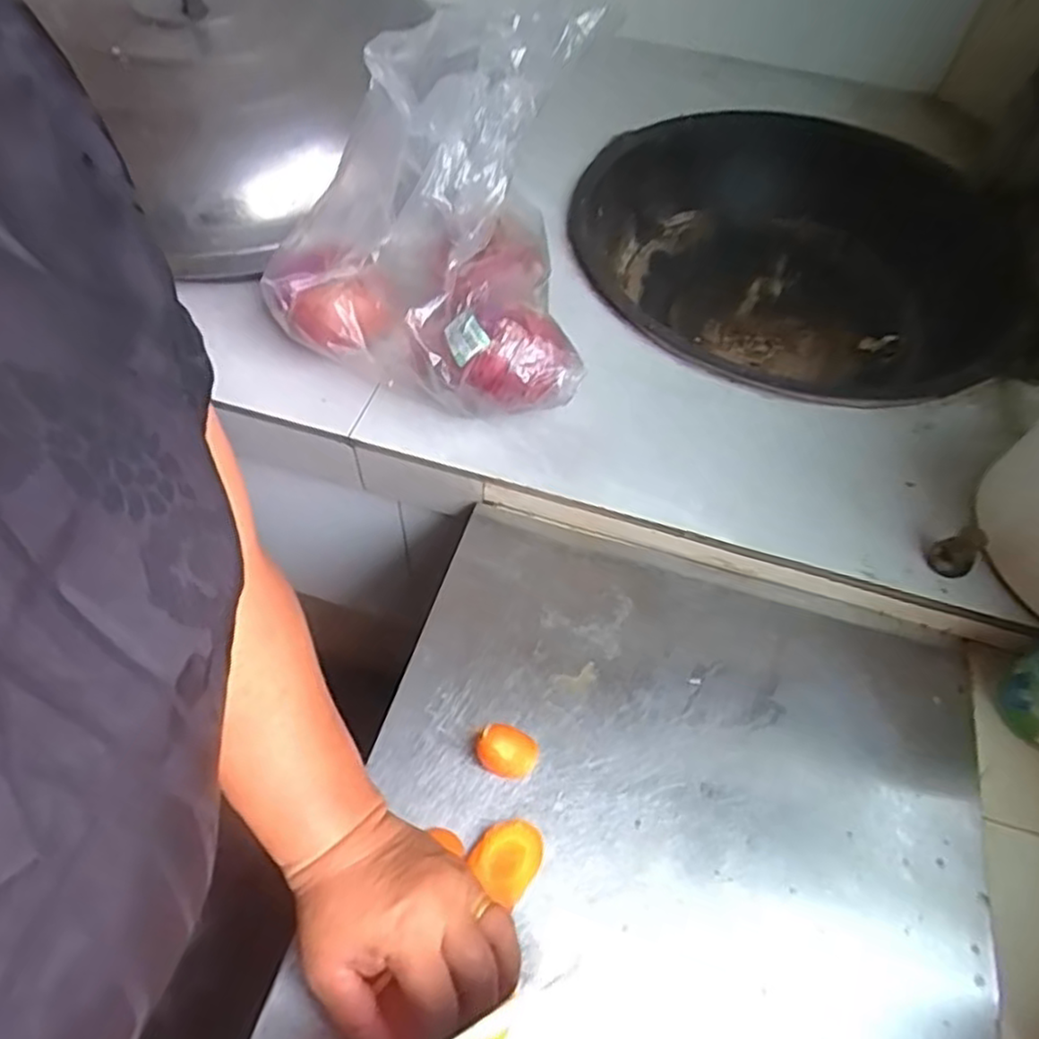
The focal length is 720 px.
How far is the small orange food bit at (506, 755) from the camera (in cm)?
46.3
